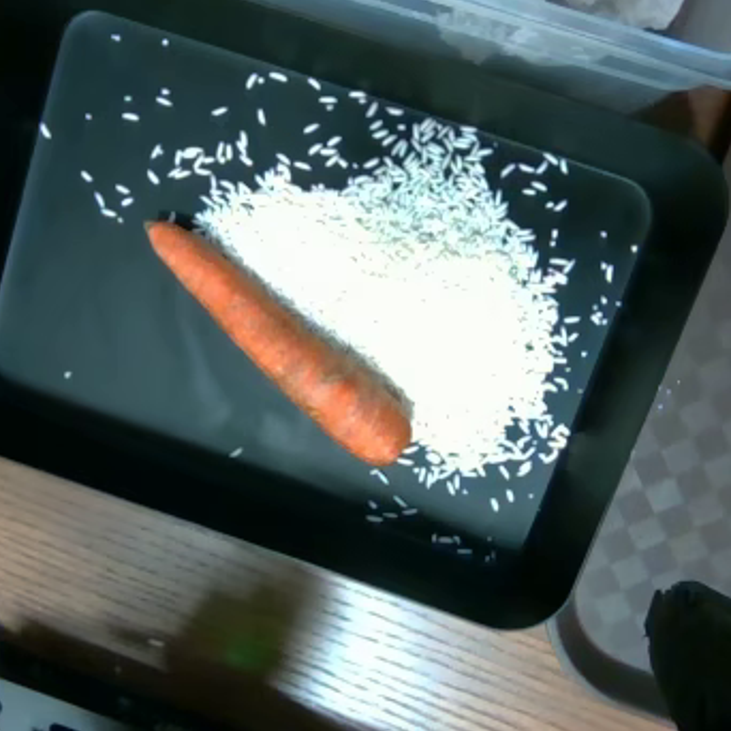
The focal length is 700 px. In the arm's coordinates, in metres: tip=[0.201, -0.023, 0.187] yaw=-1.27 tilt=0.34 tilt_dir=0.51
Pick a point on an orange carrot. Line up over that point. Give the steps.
Orange carrot: pixel (334, 387)
Going straight down, the gripper lands at: (347, 409)
Gap right in the picture ~ -0.006 m
Gap up in the picture ~ 0.008 m
Picture right, in the arm's axes = (cos(yaw), sin(yaw)) = (cos(-1.27), sin(-1.27)) = (0.296, -0.955)
Picture up, in the arm's axes = (-sin(yaw), cos(yaw)) = (0.955, 0.296)
Move = gap right * picture right + gap up * picture up = -0.006 * (0.296, -0.955) + 0.008 * (0.955, 0.296) = (0.006, 0.008) m
Target = tip + move = (0.201, -0.023) + (0.006, 0.008) = (0.207, -0.015) m
Length of the move = sqrt(0.006**2 + 0.008**2) = 0.010 m
Lined up to begin with (within 0.02 m)? 0.010 < 0.02, so yes
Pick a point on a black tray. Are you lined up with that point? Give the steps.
Black tray: pixel (43, 310)
Going straight down, the gripper lands at: (347, 409)
Gap right in the picture ~ -0.132 m
Gap up in the picture ~ 0.036 m
Picture right, in the arm's axes = (cos(yaw), sin(yaw)) = (cos(-1.27), sin(-1.27)) = (0.296, -0.955)
Picture up, in the arm's axes = (-sin(yaw), cos(yaw)) = (0.955, 0.296)
Move = gap right * picture right + gap up * picture up = -0.132 * (0.296, -0.955) + 0.036 * (0.955, 0.296) = (-0.005, 0.137) m
Target = tip + move = (0.201, -0.023) + (-0.005, 0.137) = (0.196, 0.114) m
Length of the move = sqrt((-0.005)**2 + 0.137**2) = 0.137 m
Lined up (within 0.02 m)? 0.137 >= 0.02, so no
